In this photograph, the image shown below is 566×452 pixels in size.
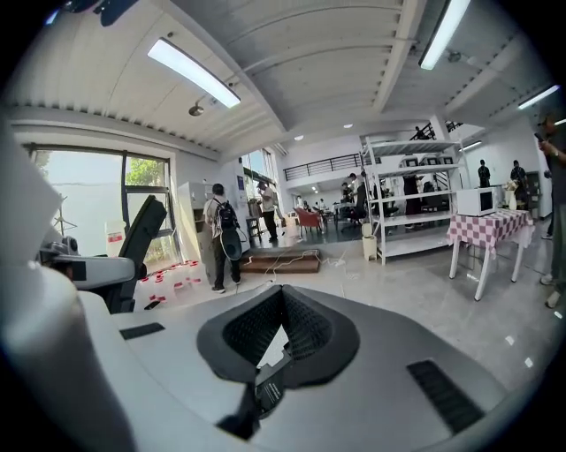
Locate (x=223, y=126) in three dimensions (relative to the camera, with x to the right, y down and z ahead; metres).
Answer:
(-1.188, -1.927, 2.157)

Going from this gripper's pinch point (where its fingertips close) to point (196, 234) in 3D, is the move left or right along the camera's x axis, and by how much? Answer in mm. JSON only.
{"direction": "left", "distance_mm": 1451}

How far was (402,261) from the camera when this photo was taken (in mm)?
1664

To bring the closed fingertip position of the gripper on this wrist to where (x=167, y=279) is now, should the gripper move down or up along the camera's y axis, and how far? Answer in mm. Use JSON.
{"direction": "down", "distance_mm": 710}

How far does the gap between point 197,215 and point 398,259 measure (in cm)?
349.6

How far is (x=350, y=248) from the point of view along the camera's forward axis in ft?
7.87

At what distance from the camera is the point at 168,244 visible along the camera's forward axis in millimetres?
2193

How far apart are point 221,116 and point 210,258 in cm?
254.8

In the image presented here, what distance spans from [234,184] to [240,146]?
1.22 m

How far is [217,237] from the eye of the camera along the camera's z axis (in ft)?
6.13

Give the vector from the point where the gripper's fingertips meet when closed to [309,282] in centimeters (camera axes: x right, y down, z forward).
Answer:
(38.2, 78.8, 169.4)

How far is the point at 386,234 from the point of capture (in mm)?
2320

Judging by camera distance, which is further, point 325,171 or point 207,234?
point 325,171

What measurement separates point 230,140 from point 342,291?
143.31 inches

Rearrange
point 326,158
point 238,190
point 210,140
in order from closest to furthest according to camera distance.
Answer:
point 210,140 → point 238,190 → point 326,158

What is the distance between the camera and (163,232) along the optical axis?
6.738 ft

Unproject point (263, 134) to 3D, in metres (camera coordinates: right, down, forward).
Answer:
(-0.432, -1.970, 2.594)

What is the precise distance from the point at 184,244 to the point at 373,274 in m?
3.20

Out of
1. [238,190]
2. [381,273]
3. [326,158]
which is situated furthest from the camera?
[326,158]

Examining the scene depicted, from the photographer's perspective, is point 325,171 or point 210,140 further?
point 325,171

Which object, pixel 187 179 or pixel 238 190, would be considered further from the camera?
pixel 238 190

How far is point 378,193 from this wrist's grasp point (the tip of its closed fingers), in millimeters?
2194

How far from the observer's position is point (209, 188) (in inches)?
93.27

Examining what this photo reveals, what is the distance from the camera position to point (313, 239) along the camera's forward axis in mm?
3131

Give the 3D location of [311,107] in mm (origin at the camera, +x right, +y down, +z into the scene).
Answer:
(515, -2155, 1966)

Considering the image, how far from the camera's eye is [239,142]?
2.85m

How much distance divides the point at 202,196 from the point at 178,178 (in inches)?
27.38
